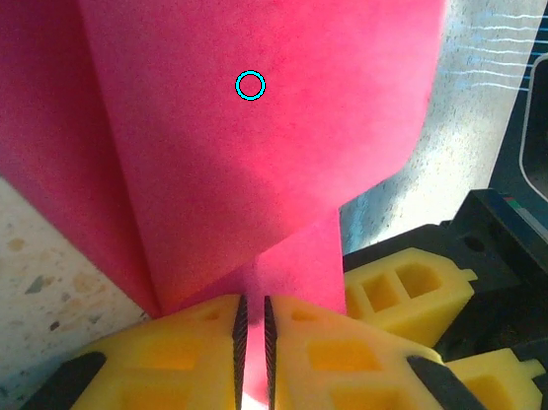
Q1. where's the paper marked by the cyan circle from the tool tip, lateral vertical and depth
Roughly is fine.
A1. 0 inches left; 2 inches up; 0 inches forward.

